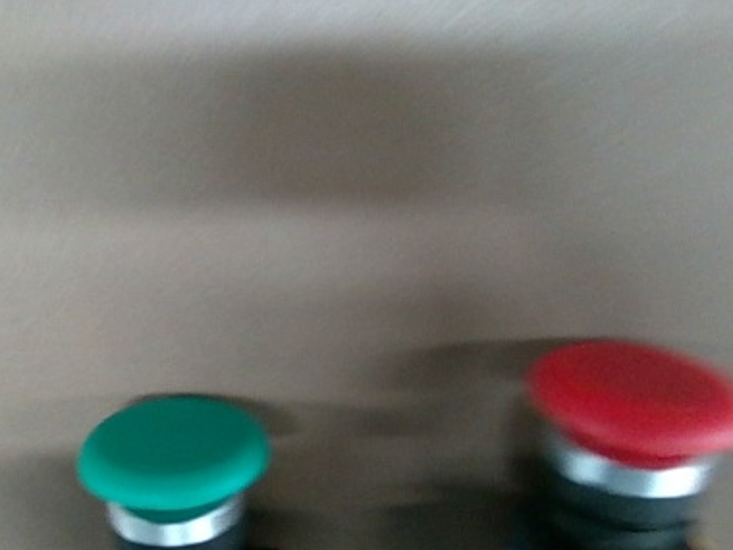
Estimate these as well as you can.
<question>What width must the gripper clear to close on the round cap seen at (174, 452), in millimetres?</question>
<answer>39</answer>
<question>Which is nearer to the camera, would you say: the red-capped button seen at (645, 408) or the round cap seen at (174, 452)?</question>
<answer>red-capped button</answer>
